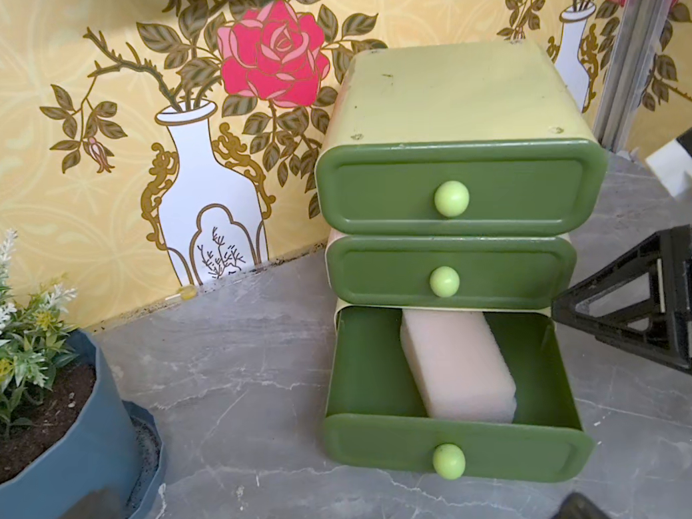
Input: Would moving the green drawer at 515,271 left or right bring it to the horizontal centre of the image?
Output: Left
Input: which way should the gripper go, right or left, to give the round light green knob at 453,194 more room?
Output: Left
